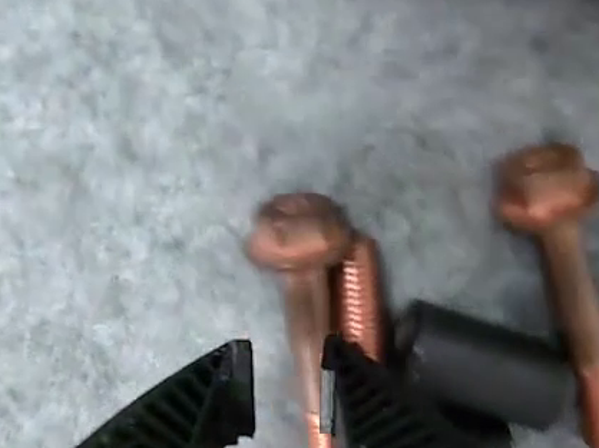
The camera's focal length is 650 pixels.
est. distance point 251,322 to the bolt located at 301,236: 2.9 cm
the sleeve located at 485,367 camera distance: 12.9 cm
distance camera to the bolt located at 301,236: 11.9 cm
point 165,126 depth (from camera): 12.4 cm
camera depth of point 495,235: 13.4 cm
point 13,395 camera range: 14.1 cm
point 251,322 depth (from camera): 13.8 cm
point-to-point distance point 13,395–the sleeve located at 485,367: 10.1 cm
